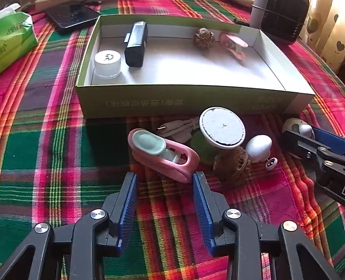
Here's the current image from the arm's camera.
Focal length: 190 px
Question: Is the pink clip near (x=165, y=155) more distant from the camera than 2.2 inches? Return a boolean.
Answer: True

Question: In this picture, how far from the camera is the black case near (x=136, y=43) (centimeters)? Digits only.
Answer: 17.4

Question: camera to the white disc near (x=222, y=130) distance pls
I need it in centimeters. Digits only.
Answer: 12.5

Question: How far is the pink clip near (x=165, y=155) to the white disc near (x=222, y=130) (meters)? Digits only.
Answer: 0.042

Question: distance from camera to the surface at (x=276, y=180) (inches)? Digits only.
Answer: 5.8

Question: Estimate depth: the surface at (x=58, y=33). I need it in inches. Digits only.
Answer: 8.8

